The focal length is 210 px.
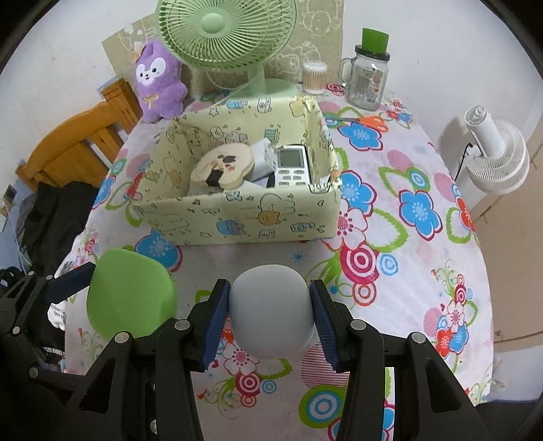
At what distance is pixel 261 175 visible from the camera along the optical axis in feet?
0.836

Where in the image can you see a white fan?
(495, 159)

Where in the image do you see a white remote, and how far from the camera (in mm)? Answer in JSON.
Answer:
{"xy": [292, 166], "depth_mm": 261}

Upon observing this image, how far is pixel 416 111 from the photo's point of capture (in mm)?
460

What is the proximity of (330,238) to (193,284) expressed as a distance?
0.172m

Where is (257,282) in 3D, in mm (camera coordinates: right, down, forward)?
(-7, 28, 113)

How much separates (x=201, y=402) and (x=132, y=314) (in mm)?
151

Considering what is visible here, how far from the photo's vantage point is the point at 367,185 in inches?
10.73

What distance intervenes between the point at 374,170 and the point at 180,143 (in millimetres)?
288

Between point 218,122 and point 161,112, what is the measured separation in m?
0.271

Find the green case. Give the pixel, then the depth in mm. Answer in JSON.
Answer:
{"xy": [131, 299], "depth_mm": 111}

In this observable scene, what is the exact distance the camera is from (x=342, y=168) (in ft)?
0.950

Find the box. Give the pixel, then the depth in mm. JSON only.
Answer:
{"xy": [238, 217], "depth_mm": 185}

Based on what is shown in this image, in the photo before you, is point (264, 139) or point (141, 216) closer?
point (141, 216)

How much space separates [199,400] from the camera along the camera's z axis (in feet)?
0.555

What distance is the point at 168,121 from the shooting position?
1.350ft

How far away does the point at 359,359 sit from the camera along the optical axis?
56mm

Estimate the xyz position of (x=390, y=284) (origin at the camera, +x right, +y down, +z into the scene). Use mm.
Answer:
(141, 61, 209)

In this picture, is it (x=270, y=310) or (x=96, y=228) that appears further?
(x=96, y=228)

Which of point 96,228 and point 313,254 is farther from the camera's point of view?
point 96,228

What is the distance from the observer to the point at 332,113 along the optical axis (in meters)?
0.358
